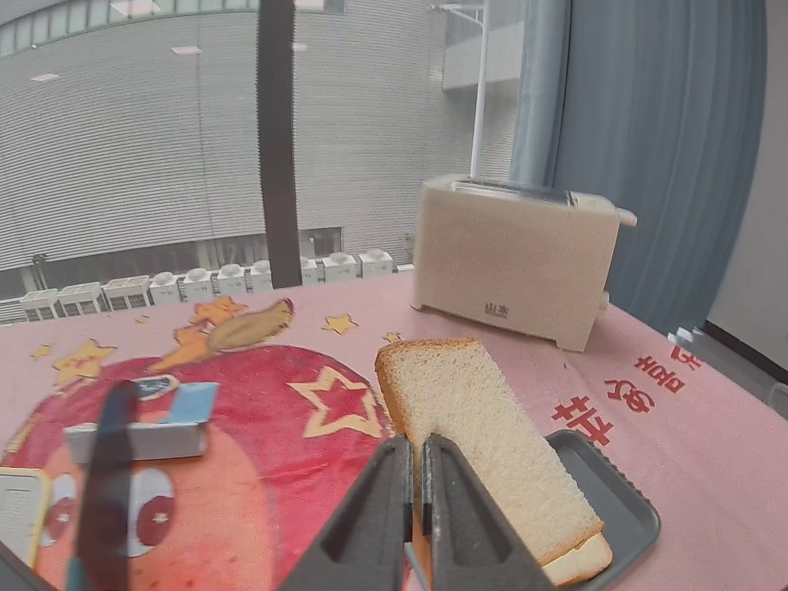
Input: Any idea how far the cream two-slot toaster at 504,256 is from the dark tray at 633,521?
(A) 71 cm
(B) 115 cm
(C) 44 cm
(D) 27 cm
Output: D
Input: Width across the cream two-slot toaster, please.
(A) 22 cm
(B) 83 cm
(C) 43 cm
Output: A
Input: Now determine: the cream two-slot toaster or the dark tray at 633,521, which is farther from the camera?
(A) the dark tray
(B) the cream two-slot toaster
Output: B
